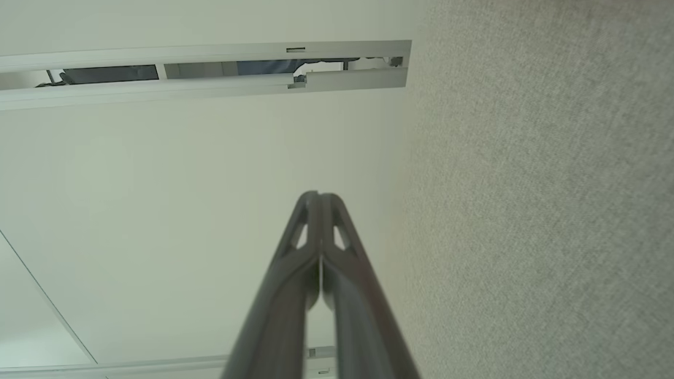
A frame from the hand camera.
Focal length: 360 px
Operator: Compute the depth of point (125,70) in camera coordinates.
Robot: 0.654 metres.
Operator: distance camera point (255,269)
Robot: 1.017 metres.
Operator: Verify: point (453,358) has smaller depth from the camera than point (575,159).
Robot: No.
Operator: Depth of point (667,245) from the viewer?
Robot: 0.133 metres.
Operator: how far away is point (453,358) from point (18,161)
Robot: 0.939 metres.
